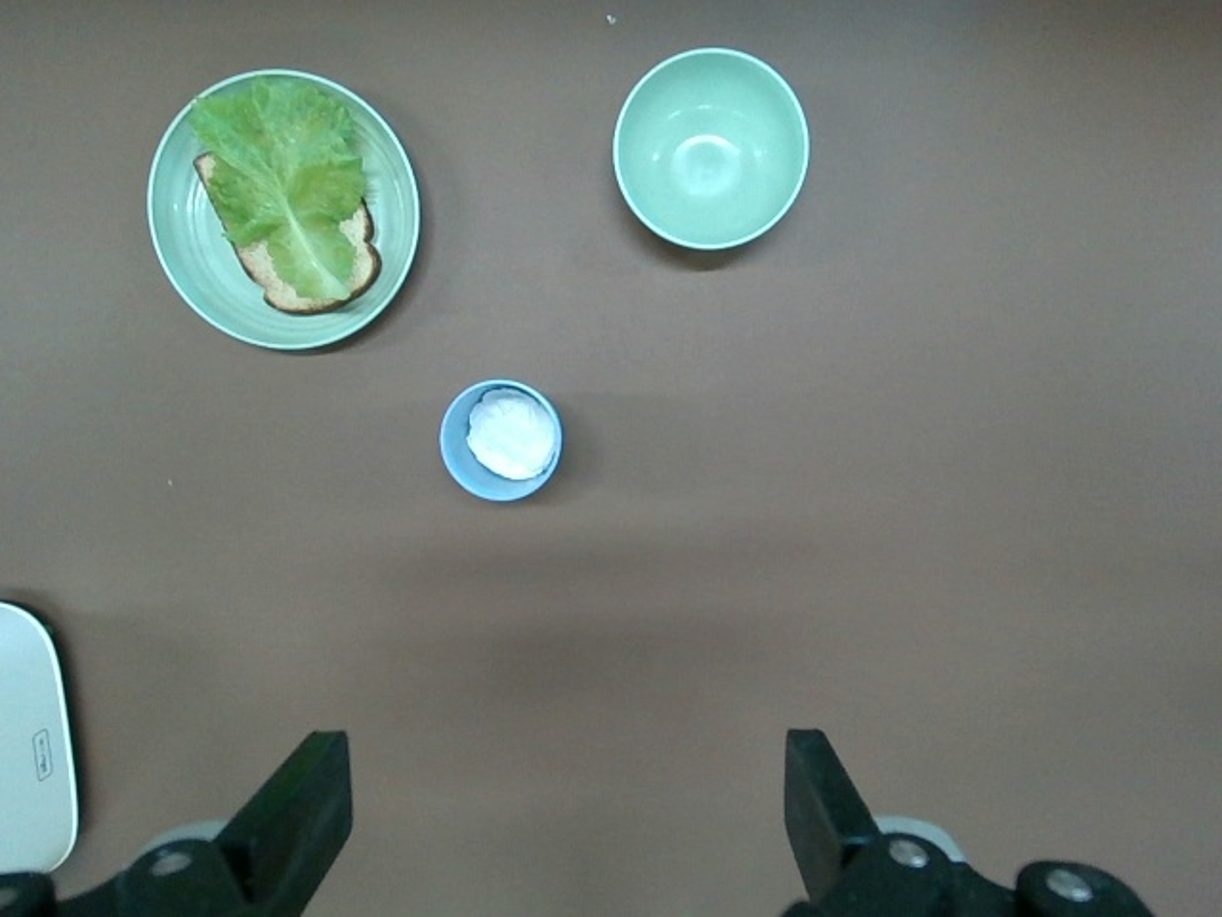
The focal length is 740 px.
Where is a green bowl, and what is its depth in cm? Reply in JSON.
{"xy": [711, 151], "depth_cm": 54.7}
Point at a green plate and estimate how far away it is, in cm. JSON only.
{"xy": [201, 266], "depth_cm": 55.6}
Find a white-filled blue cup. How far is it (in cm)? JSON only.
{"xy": [482, 482], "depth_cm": 52.1}
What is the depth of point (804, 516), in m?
0.591
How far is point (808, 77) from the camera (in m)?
0.554
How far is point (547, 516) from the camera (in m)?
0.591
